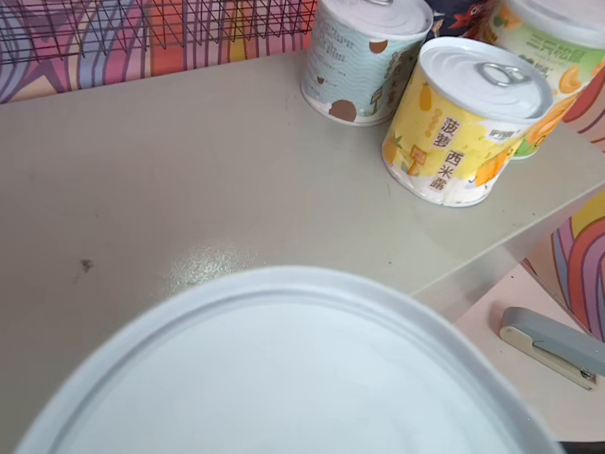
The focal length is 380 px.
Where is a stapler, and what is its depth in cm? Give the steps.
Position in the image: (573, 353)
Opposite edges: (549, 367), (570, 327)
Size in the image = √((570 - 549)² + (367 - 327)²) = 45 px
Physical size ≈ 6.6 cm
Distance = focal length × physical size / size in the image = 380 × 6.6 / 45 = 55.7 cm
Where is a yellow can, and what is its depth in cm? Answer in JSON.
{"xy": [476, 98], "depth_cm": 19.5}
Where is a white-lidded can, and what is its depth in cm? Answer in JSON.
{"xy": [374, 20], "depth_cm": 23.3}
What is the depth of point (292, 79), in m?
0.29
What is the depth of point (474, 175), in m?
0.22
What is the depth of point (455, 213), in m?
0.23
